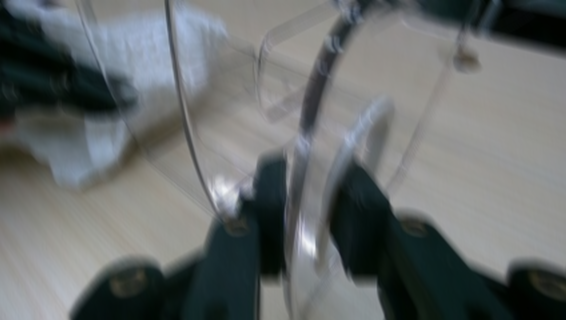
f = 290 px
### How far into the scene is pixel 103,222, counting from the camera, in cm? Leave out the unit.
18.8

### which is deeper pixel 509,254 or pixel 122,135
pixel 122,135

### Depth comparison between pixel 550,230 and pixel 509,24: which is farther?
pixel 509,24

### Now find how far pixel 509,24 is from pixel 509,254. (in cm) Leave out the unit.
200.4

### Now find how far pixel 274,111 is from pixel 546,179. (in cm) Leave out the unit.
21.7

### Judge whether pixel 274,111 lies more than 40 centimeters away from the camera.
no

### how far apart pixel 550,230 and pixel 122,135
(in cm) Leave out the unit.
29.3

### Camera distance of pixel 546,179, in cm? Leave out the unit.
21.2

